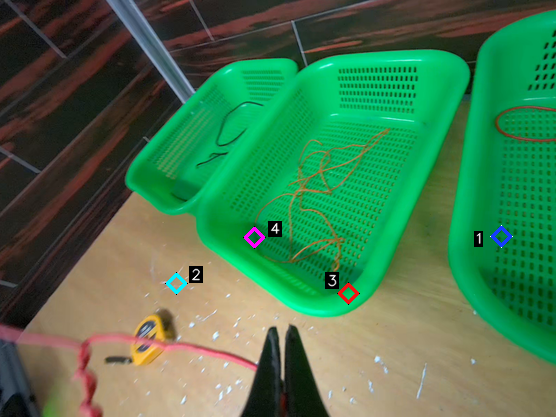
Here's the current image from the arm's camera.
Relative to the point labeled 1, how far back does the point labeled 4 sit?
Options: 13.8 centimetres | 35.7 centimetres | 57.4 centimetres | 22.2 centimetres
13.8 centimetres
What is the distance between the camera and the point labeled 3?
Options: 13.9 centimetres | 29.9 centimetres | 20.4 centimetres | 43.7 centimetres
20.4 centimetres
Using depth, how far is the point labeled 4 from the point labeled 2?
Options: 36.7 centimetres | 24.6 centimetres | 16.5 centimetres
16.5 centimetres
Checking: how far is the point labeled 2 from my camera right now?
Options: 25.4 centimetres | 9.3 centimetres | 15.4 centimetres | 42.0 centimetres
42.0 centimetres
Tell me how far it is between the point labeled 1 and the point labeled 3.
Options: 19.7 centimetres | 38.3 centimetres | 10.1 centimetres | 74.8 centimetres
19.7 centimetres
